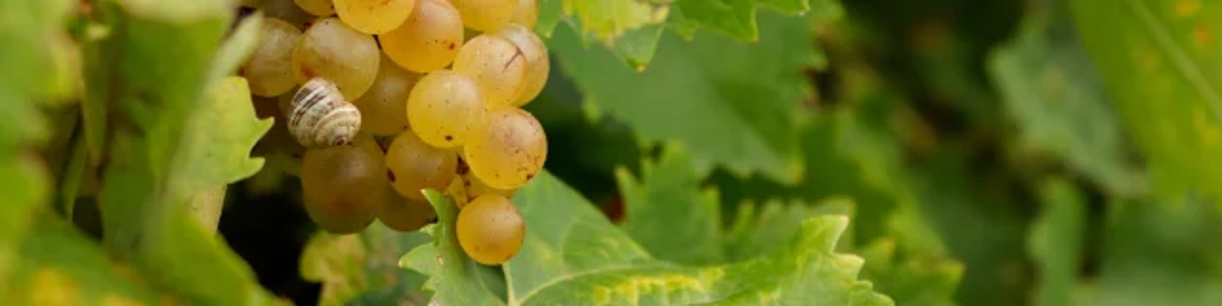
Question: Tell me how far it is between the green grape at column 344, row 184 and the green leaf at column 707, row 94. Reply in plain English.
Answer: Measured point to point, the green grape at column 344, row 184 and the green leaf at column 707, row 94 are 21.0cm apart.

Question: Which object has the greater depth, the green grape at column 344, row 184 or the green leaf at column 707, row 94? Reply in plain English.
Answer: Between the green grape at column 344, row 184 and the green leaf at column 707, row 94, the one lying at greater depth is the green leaf.

Question: Let me know whether the spot at pixel column 411, row 142 is farther from the camera than 14cm. (Y/N)
Answer: Y

Question: For this image, determine the depth of the spot at pixel column 384, row 153. Reply in plain English.
Answer: From the lens, the spot at pixel column 384, row 153 is about 32.2cm away.

Question: How far apart, point to point, are the spot at pixel column 384, row 153 and the spot at pixel column 321, row 52? Reply in plain English.
Answer: The distance from the spot at pixel column 384, row 153 to the spot at pixel column 321, row 52 is 2.3cm.

Question: distance from camera to the spot at pixel column 464, row 169? Reply in plain English.
Answer: The spot at pixel column 464, row 169 appears at a camera distance of 32.5cm.

Question: does the camera sit more than 50cm from the spot at pixel column 321, row 52
(Y/N)
Answer: N

